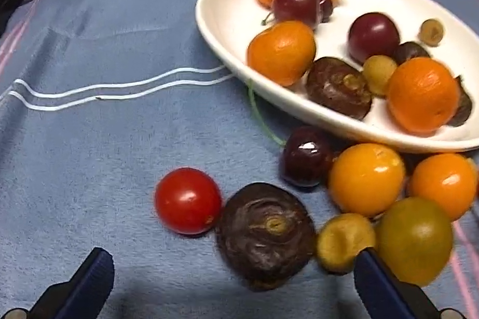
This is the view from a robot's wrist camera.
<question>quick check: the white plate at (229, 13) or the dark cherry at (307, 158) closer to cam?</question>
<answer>The dark cherry</answer>
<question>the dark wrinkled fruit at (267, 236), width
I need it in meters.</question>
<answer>About 0.041 m</answer>
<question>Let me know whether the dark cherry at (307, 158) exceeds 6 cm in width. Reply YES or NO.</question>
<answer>NO</answer>
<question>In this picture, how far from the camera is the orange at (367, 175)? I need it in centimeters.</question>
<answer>About 12.9 cm</answer>
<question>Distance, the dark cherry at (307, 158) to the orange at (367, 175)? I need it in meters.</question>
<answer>About 0.029 m</answer>
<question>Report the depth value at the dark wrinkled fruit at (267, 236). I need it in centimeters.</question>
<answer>About 12.3 cm</answer>
